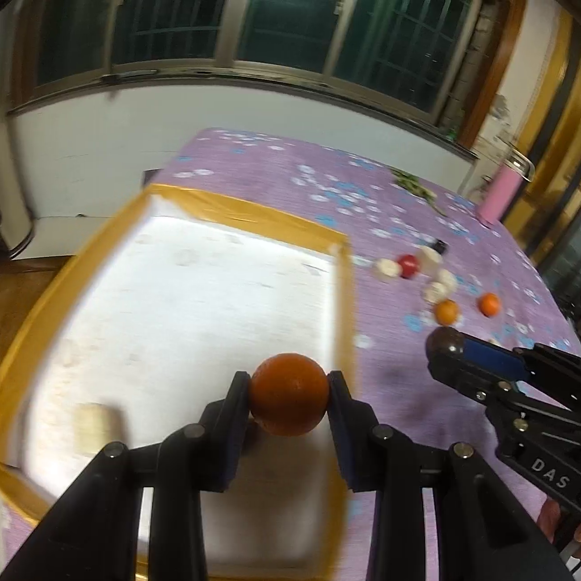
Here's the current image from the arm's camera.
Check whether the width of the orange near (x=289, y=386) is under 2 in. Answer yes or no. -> yes
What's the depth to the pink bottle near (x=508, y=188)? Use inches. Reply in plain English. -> The pink bottle near (x=508, y=188) lies at roughly 19.0 in from the camera.
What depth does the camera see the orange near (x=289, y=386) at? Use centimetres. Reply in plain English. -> The orange near (x=289, y=386) is at a depth of 10.7 cm.
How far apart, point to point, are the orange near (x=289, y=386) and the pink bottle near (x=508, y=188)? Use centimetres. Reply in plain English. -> The actual distance between the orange near (x=289, y=386) and the pink bottle near (x=508, y=188) is close to 76.0 cm.
